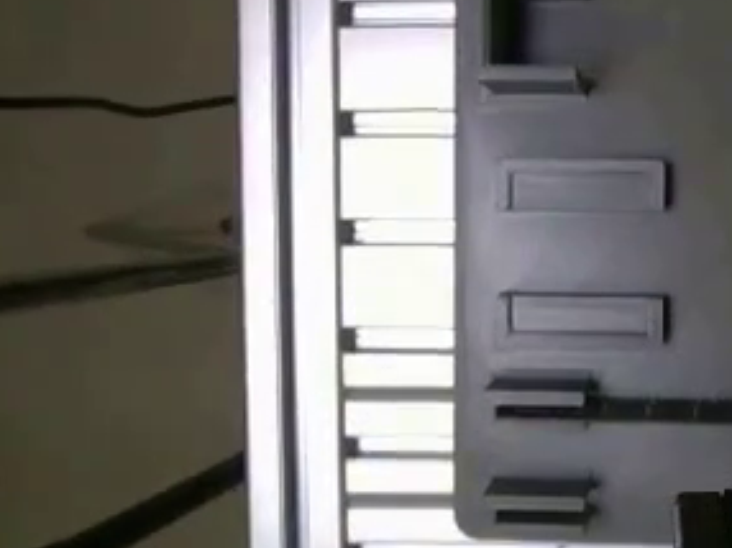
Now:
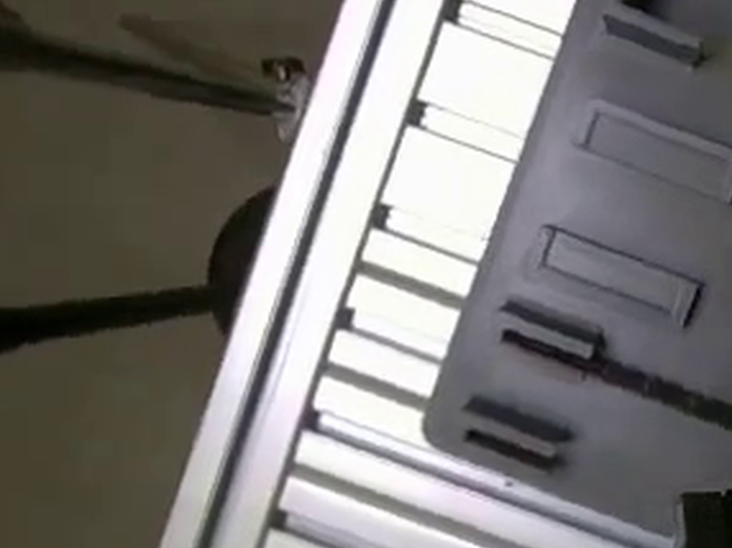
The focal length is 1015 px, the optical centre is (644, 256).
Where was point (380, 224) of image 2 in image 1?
[350, 346]
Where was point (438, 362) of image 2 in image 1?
[450, 457]
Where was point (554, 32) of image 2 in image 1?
[446, 110]
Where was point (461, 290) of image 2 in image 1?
[447, 382]
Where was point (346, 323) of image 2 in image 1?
[353, 451]
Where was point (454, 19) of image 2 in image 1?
[350, 131]
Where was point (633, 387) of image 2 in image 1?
[636, 417]
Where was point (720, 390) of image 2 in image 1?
[722, 389]
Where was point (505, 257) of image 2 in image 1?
[475, 337]
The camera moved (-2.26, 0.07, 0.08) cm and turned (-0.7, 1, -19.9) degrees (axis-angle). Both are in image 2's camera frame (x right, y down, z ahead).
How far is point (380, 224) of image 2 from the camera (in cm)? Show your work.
Match in image 1: (350, 346)
Lens distortion: small
With the camera's turn undone = (350, 346) rotated by (0.7, -1, 19.9) degrees = (320, 225)
Disparity in x = 320 - 380 = -60 px
Pixels from centre = 320 - 644 = -324 px
Depth = (focal length * move right - pixels from centre * move ahead) / disparity = (1015 * (-2.26) - (-324) * 0.08) / (-60) = (-2293.9 - (-25.92)) / (-60) = -2267.98 / (-60) = 37.8 cm
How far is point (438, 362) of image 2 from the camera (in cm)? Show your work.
Match in image 1: (450, 457)
Lens distortion: small
With the camera's turn undone = (450, 457) rotated by (0.7, -1, 19.9) degrees = (377, 364)
Disparity in x = 377 - 438 = -61 px
Pixels from centre = 377 - 644 = -267 px
Depth = (focal length * move right - pixels from centre * move ahead) / disparity = (1015 * (-2.26) - (-267) * 0.08) / (-61) = (-2293.9 - (-21.36)) / (-61) = -2272.54 / (-61) = 37.3 cm
